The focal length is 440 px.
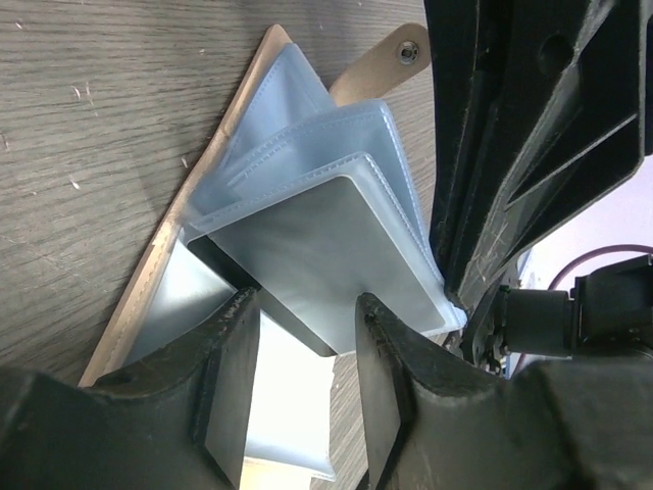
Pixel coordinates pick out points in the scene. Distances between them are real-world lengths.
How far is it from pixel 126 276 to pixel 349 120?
0.243 feet

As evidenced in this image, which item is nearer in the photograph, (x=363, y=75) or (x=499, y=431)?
(x=499, y=431)

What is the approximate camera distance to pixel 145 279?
11.8cm

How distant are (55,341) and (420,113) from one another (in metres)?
0.257

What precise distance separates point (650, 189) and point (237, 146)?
2.124 feet

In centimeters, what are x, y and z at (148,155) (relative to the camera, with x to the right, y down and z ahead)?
(-5.0, -2.5, 12.1)

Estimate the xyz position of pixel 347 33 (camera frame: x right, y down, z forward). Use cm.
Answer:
(1.0, -10.3, 21.5)

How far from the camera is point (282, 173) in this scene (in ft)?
0.426

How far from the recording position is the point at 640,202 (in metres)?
0.610

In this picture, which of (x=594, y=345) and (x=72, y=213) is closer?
(x=72, y=213)

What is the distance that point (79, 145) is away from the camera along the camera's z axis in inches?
4.12

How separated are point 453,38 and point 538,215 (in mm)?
67

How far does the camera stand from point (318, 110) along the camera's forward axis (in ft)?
0.586

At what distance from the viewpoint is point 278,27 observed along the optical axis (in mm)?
169

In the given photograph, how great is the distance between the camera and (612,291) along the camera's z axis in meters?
0.370

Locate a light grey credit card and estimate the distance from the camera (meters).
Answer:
(318, 256), 0.137 meters

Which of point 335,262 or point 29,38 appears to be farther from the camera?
point 335,262

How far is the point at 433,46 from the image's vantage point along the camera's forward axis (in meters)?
0.139
